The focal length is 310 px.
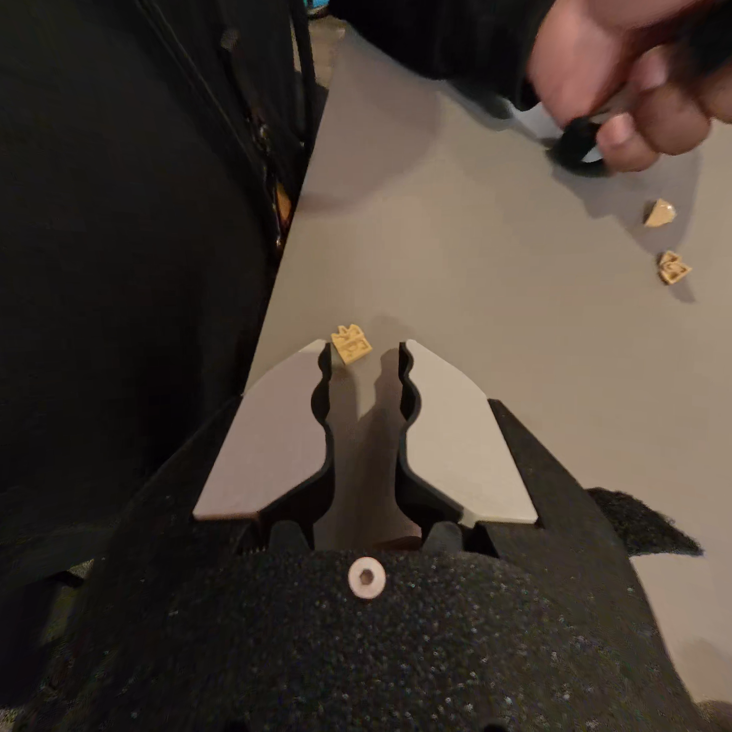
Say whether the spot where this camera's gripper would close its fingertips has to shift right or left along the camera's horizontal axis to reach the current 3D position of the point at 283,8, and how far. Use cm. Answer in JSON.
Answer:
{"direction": "left", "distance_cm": 4.0}

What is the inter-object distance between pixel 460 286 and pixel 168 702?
18.2 cm

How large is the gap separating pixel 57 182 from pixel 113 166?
16mm

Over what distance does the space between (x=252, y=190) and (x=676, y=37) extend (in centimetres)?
21.5

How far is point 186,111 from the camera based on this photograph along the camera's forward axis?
0.10 m

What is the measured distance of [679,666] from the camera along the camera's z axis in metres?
0.13

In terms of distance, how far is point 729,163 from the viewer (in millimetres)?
206

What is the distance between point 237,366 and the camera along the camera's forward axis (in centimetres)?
15.9

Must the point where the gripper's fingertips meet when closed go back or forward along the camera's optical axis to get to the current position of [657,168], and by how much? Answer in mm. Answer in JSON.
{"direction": "forward", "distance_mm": 59}

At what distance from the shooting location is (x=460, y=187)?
195 mm

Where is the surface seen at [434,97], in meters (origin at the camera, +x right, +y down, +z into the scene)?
(0.047, -0.186, 0.213)

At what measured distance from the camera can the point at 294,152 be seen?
186mm

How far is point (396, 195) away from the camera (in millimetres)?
192

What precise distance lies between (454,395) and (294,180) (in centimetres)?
17.1

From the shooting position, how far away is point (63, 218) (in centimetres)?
7.8

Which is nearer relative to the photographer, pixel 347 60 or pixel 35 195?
pixel 35 195

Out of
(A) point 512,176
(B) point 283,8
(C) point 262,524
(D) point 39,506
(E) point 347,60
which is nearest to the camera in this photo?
(C) point 262,524

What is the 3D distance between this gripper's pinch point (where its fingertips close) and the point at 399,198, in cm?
10.8

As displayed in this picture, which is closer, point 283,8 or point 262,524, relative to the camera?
point 262,524

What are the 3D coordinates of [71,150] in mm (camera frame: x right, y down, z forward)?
(-73, -53, 76)

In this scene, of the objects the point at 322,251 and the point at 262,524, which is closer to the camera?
the point at 262,524

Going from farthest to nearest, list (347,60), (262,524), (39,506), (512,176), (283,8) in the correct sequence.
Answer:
(347,60), (512,176), (283,8), (39,506), (262,524)

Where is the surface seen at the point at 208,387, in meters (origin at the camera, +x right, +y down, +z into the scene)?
(-0.073, 0.010, 0.143)

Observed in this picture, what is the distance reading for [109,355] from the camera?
97mm

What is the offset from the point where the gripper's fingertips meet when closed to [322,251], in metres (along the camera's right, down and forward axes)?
(-0.025, -0.058, 0.036)

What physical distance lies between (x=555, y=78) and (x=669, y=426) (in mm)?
199

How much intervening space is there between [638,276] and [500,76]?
0.477ft
